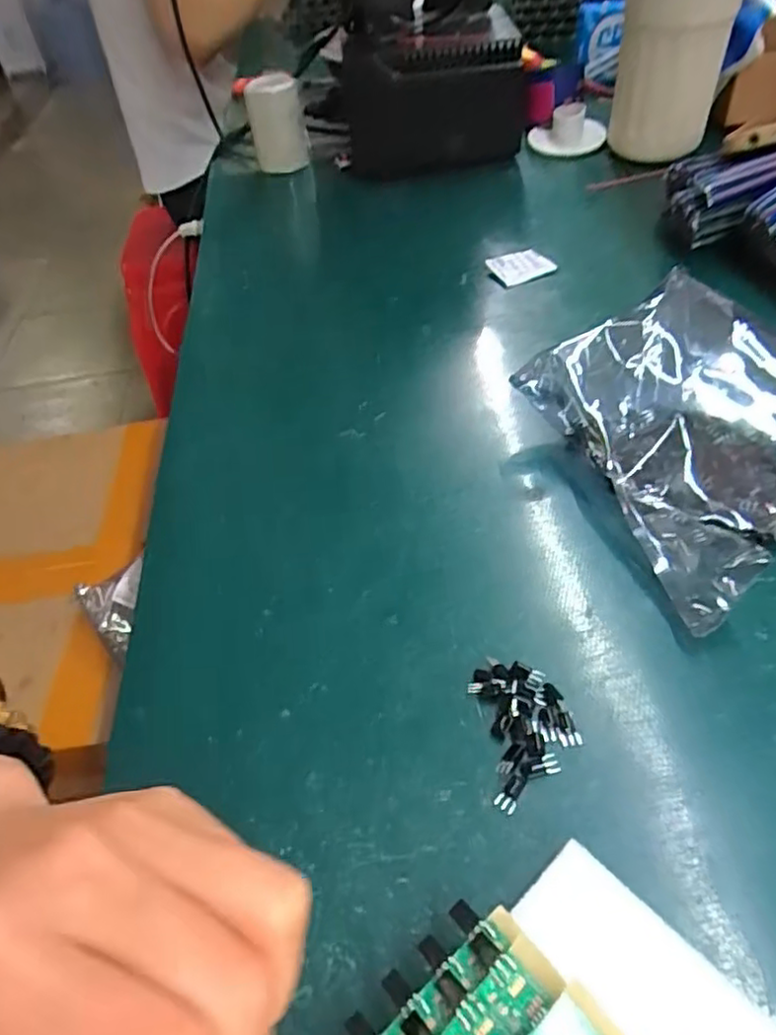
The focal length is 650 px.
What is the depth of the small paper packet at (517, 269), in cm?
44.0
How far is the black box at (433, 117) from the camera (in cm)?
55.7
